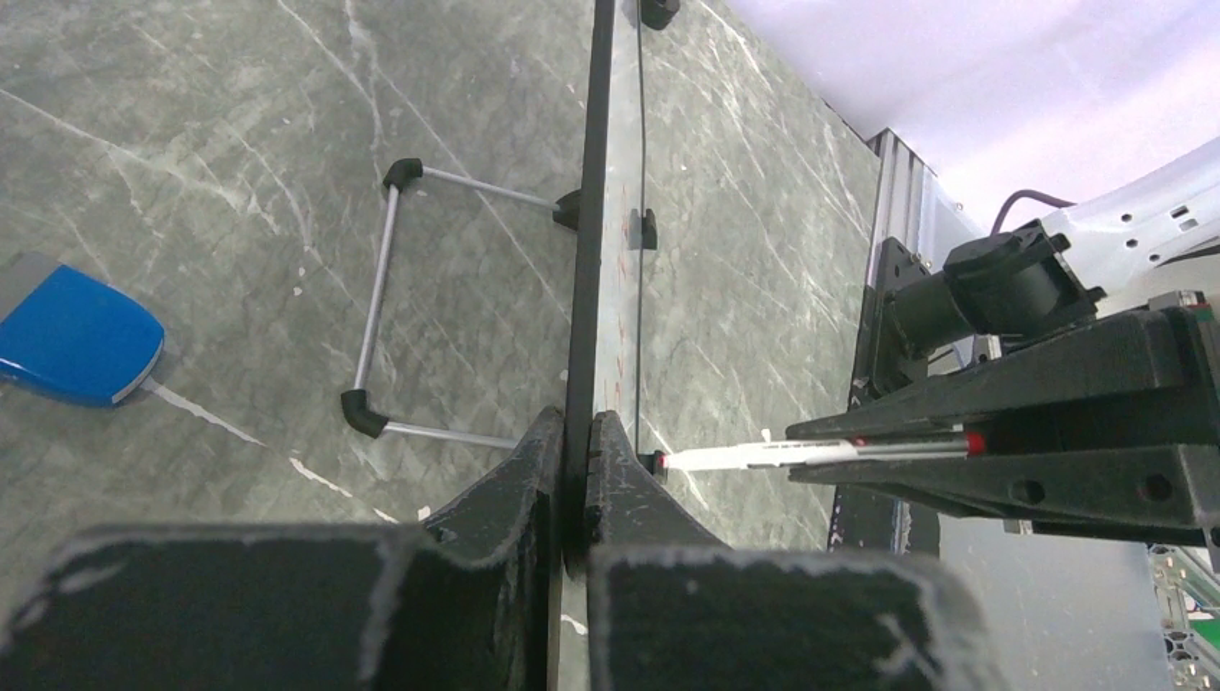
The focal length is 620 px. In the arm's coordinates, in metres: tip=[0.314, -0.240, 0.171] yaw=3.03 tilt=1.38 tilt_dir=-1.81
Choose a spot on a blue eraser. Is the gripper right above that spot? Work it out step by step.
Blue eraser: pixel (82, 339)
Spot straight below the gripper: (399, 526)
Error right in the image: about -0.128 m
Error up in the image: about 0.051 m
Image right, in the arm's axes = (cos(yaw), sin(yaw)) = (cos(3.03), sin(3.03)) = (-0.994, 0.111)
Image up, in the arm's axes = (-sin(yaw), cos(yaw)) = (-0.111, -0.994)
Move = error right * image right + error up * image up = -0.128 * (-0.994, 0.111) + 0.051 * (-0.111, -0.994) = (0.122, -0.065) m
New position = tip + move = (0.314, -0.240) + (0.122, -0.065) = (0.436, -0.305) m
Distance to move = sqrt(0.122^2 + (-0.065)^2) = 0.138 m
Lined up (within 0.02 m)? 0.138 >= 0.02, so no
